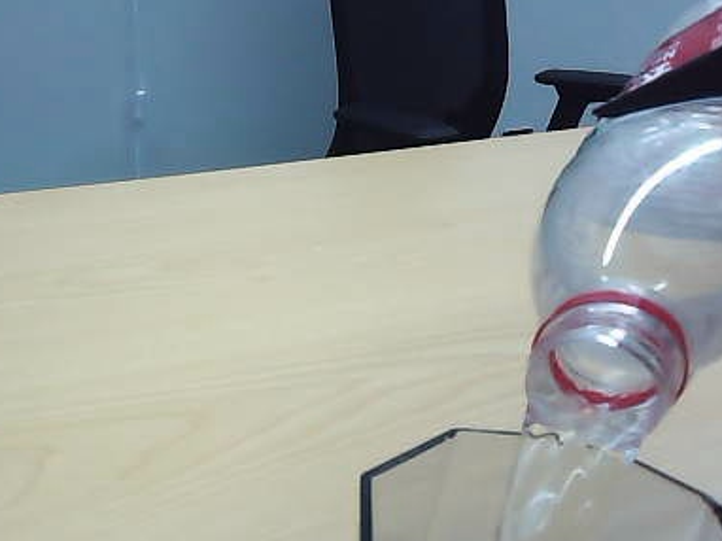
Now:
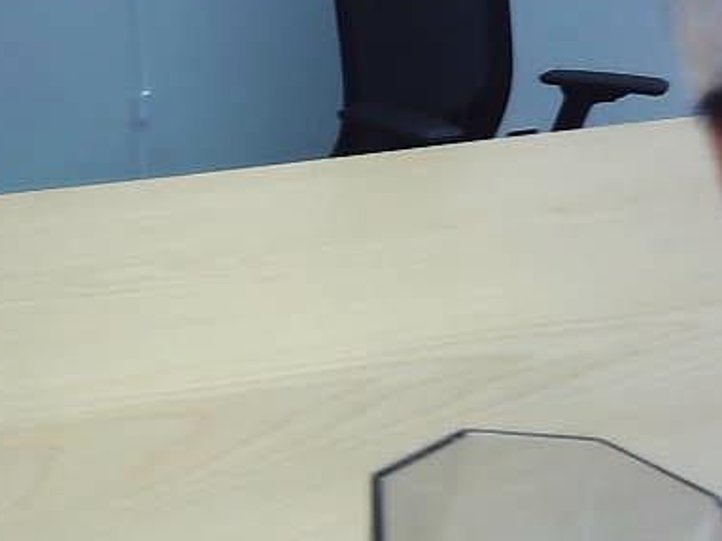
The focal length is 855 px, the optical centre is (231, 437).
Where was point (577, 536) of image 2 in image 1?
[565, 535]
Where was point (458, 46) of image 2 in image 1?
[454, 46]
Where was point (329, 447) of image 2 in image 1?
[323, 447]
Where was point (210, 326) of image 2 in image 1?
[205, 326]
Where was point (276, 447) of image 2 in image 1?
[270, 447]
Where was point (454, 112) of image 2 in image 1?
[450, 112]
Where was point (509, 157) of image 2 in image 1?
[505, 157]
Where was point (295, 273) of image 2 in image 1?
[290, 273]
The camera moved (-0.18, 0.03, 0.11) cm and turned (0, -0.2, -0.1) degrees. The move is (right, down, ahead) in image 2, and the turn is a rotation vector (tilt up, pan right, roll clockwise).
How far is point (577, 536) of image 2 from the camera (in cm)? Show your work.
Match in image 1: (565, 535)
Lens distortion: small
Corrected for the turn = (565, 535) rotated by (0, 0.2, 0.1) degrees = (568, 536)
Disparity in x = 568 - 577 = -9 px, too small to triangulate
Depth by eye ~ 21.4 cm
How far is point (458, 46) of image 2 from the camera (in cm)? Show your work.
Match in image 1: (454, 46)
Lens distortion: small
Corrected for the turn = (454, 46) rotated by (0, 0.2, 0.1) degrees = (458, 46)
Disparity in x = 458 - 458 = 0 px, too small to triangulate
Depth by eye ~ 160.4 cm
